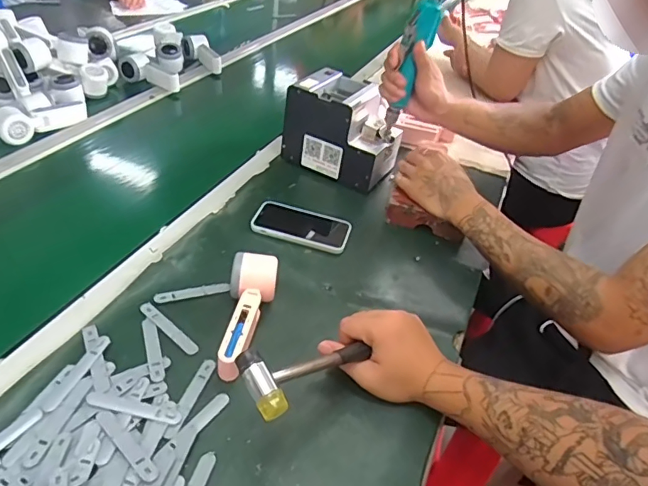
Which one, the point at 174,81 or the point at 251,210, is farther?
the point at 174,81

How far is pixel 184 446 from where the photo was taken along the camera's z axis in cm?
46.3

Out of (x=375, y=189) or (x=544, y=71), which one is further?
(x=544, y=71)

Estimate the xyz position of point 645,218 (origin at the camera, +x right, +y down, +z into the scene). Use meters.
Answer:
(0.414, -0.032, 0.646)

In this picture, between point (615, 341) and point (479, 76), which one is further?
point (479, 76)

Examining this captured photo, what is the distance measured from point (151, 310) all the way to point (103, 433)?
0.16 meters

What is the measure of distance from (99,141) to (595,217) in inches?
40.59

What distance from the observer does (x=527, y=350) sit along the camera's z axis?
0.82 metres

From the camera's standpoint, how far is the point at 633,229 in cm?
67.3

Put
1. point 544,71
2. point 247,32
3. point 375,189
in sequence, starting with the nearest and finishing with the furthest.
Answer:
point 375,189 → point 544,71 → point 247,32

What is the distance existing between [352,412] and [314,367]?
90 millimetres

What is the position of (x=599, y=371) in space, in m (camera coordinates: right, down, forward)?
(0.406, 0.190, 0.738)

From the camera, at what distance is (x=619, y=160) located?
2.390ft

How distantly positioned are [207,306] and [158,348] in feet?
0.28

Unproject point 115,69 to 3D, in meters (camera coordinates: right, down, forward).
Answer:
(-0.482, -0.400, 1.115)

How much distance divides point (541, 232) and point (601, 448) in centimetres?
94.5

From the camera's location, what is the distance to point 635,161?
68.0 centimetres

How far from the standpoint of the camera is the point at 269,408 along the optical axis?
416mm

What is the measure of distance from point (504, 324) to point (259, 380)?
62.6 cm

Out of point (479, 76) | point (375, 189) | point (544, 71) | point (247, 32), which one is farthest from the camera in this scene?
point (247, 32)

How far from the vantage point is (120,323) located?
564mm

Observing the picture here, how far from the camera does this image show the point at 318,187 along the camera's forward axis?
869mm

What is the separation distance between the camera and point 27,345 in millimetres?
537
